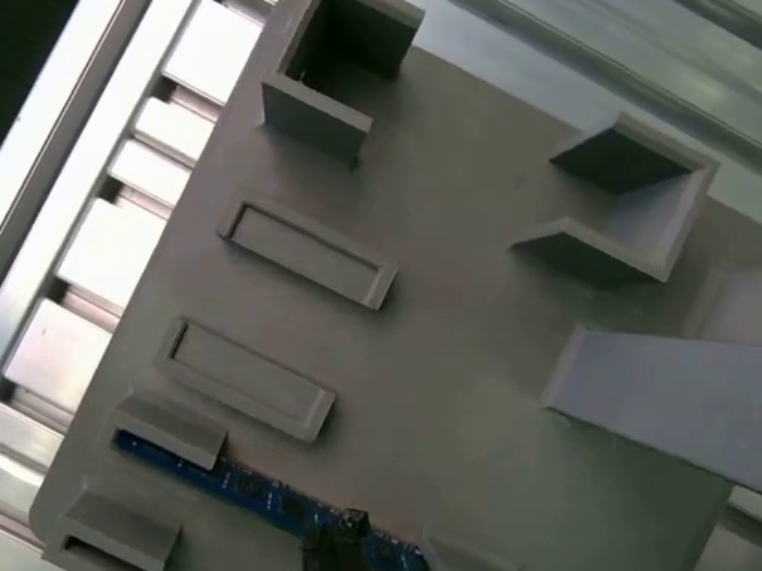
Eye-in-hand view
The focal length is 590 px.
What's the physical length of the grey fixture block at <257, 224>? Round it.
2 inches

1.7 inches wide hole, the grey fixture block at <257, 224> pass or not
yes

